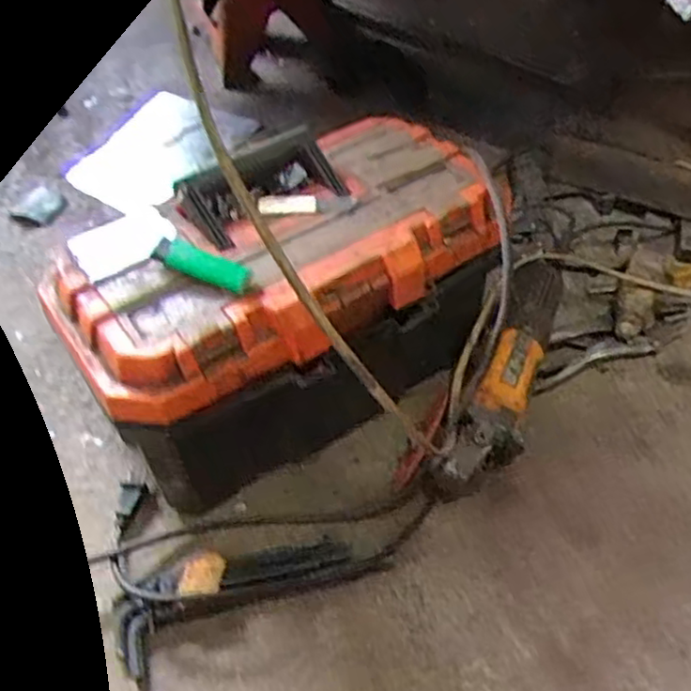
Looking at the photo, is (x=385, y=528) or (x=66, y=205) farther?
(x=66, y=205)

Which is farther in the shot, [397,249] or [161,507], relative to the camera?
[161,507]

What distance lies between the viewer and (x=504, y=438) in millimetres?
629

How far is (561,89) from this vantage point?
4.193ft

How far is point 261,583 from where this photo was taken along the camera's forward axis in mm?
599

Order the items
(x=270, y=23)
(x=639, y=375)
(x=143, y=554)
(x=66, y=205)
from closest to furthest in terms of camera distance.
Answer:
(x=143, y=554) < (x=639, y=375) < (x=66, y=205) < (x=270, y=23)

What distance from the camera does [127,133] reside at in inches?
42.59

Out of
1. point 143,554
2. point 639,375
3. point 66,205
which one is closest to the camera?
point 143,554

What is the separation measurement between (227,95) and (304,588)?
97.1cm

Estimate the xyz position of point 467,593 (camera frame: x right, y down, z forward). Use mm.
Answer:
(100, 205, 598)

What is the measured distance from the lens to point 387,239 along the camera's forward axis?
1.898ft

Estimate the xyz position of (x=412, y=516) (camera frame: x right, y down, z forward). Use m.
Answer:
(0.059, 0.151, 0.639)

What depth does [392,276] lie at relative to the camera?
0.57 metres

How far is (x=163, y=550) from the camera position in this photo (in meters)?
0.63

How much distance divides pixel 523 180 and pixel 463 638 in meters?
0.64

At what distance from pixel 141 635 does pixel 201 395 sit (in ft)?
0.69

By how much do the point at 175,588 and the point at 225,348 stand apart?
0.706 ft

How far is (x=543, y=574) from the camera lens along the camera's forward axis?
608 millimetres

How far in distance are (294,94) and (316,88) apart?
5.6 centimetres

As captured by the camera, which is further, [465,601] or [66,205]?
[66,205]

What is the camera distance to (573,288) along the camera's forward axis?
0.83 m

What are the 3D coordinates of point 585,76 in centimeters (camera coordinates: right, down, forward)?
(42.0, -47.1, 127.0)

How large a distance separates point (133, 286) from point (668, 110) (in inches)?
31.93
